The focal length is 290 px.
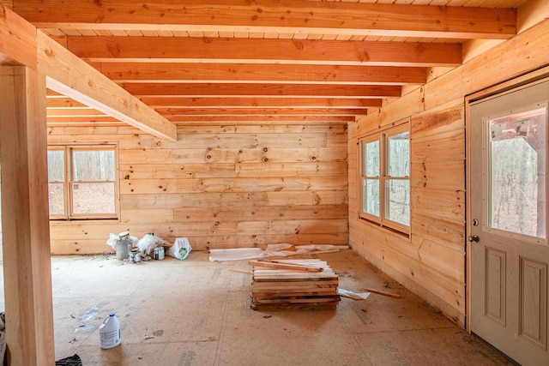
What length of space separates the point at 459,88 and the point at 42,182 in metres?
3.31

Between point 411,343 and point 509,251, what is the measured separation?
105cm

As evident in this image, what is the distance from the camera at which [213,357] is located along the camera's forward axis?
2.26 meters

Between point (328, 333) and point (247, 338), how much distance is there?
0.72 meters

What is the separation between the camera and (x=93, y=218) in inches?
209

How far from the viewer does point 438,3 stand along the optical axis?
6.25ft

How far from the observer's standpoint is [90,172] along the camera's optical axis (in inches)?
211

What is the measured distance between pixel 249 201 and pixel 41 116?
12.5 ft

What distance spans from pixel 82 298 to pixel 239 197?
278 centimetres

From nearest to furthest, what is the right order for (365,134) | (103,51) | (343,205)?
1. (103,51)
2. (365,134)
3. (343,205)

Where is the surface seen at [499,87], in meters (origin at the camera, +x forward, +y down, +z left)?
(2.17, -0.71, -1.67)

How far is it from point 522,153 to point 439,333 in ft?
5.39

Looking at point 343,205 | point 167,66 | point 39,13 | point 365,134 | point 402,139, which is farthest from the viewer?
point 343,205

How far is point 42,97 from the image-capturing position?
1810mm

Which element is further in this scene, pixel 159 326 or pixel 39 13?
pixel 159 326

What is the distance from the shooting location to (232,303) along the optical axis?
3217 mm

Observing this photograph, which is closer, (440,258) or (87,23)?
(87,23)

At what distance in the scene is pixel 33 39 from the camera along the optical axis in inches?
69.1

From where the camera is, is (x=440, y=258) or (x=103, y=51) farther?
(x=440, y=258)

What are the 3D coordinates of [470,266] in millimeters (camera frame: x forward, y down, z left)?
(2512, 716, -1686)

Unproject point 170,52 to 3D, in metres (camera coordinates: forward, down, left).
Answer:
(2.30, -1.03, 0.82)

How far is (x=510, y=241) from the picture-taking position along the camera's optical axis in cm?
213

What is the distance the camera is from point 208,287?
3.68 meters
